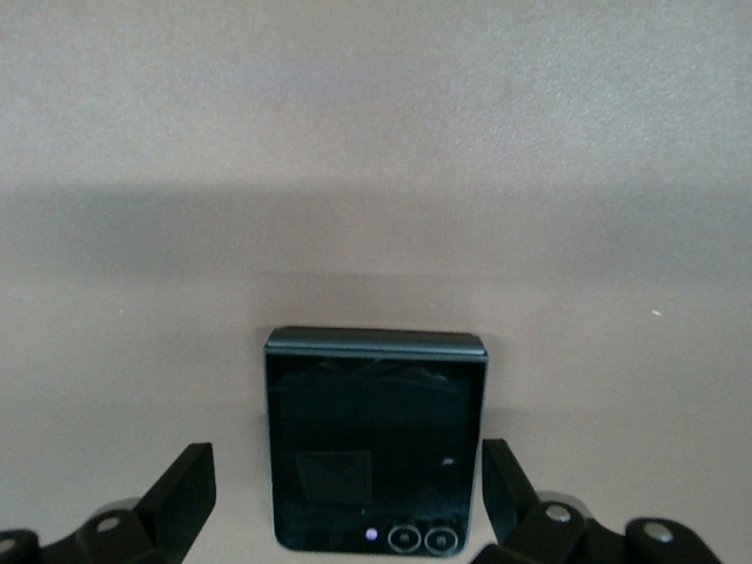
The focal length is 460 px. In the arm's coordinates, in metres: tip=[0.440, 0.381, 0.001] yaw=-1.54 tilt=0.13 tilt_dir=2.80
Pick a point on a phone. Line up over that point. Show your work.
Phone: pixel (375, 442)
Where the gripper would land: (348, 449)
Gap right in the picture ~ 0.010 m
Gap up in the picture ~ 0.012 m
Picture right, in the arm's axes = (cos(yaw), sin(yaw)) = (cos(-1.54), sin(-1.54)) = (0.031, -1.000)
Picture up, in the arm's axes = (-sin(yaw), cos(yaw)) = (1.000, 0.031)
Move = gap right * picture right + gap up * picture up = 0.010 * (0.031, -1.000) + 0.012 * (1.000, 0.031) = (0.012, -0.010) m
Target = tip + move = (0.440, 0.381) + (0.012, -0.010) = (0.452, 0.371) m
Length of the move = sqrt(0.012**2 + (-0.010)**2) = 0.016 m
Lined up before moving (within 0.02 m)? 0.016 < 0.02, so yes
